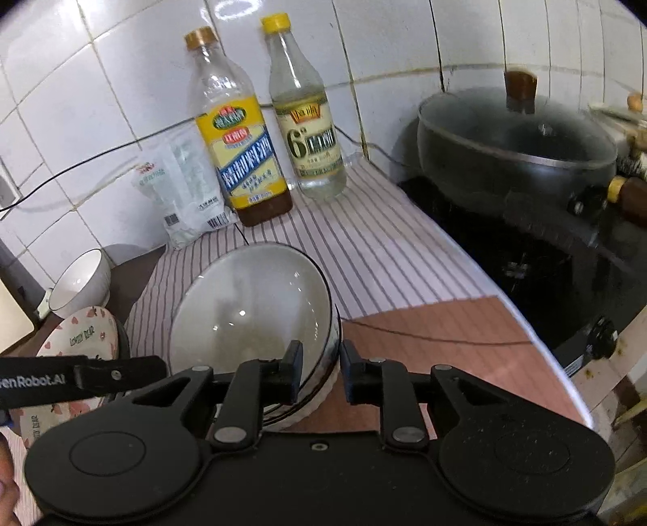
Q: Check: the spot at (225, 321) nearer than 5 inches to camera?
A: no
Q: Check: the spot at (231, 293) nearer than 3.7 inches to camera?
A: no
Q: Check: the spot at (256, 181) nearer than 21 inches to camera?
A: yes
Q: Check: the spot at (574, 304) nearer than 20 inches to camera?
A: yes
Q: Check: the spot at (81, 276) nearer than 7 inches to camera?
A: no
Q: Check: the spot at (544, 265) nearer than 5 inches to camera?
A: no
